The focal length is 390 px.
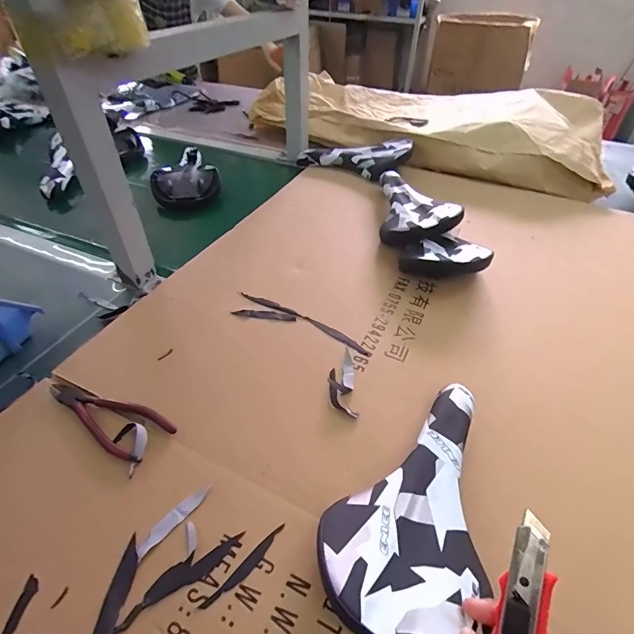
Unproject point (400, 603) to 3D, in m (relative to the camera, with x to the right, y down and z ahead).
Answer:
(0.059, 0.201, 0.274)

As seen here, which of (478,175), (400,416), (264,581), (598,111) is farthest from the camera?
(598,111)

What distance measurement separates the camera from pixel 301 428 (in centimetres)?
42.5

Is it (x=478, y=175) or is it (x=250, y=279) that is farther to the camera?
(x=478, y=175)

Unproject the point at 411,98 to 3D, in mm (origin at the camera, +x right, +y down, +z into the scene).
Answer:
(291, -671, 1198)

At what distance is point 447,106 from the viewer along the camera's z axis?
1089 mm

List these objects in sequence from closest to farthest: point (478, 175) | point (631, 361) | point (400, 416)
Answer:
point (400, 416), point (631, 361), point (478, 175)

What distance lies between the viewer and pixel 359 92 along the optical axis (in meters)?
1.18

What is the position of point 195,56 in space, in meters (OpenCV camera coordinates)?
(-0.181, -0.388, 0.583)

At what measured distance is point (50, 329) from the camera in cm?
54.9

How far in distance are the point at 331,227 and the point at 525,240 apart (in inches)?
13.95

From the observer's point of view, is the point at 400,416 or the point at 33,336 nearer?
the point at 400,416

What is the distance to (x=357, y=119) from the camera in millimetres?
975

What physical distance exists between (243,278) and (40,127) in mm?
983

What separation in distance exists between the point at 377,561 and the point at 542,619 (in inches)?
4.25

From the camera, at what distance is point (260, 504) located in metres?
0.37

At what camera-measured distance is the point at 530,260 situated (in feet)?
2.14

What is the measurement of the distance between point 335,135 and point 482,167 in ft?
1.22

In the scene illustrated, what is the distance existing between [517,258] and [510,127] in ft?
1.25

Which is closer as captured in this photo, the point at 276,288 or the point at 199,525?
the point at 199,525

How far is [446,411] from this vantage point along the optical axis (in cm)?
40.6

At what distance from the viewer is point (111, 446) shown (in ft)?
1.34

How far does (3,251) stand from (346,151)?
29.72 inches
